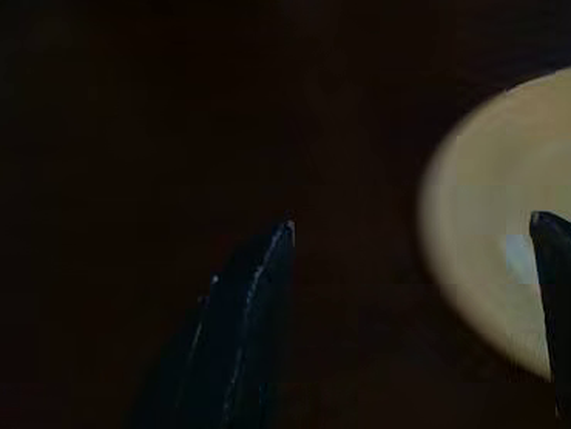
### What's the range from the camera to the spot at 479,327, in centimeters?
24.5 centimetres

### Does the gap between the lens and the spot at 354,122 exceed 20 centimetres?
yes

### Tell me how far into the scene the spot at 340,135 sits, measured from the camera. (in centimeters)
35.9 centimetres

### Who's closer to the camera, the spot at 250,178 or the spot at 489,227?
the spot at 489,227

### How far does the camera sit from the spot at 179,221, in centimeters?
35.1 centimetres

### what is distance between the spot at 489,227 and the spot at 493,62
(in centimeters)
13.6 centimetres

### Camera distance of the spot at 493,62, in centimeters?
36.5 centimetres

